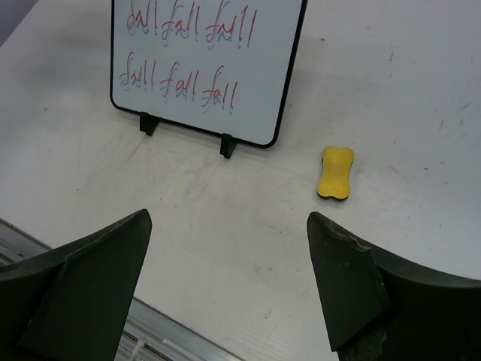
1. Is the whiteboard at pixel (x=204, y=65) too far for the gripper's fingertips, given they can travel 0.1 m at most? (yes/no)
Yes.
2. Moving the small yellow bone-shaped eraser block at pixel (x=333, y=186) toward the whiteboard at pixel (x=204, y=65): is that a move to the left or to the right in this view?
Left.
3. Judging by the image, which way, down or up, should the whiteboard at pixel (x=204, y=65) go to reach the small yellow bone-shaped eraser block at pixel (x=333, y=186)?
Down.
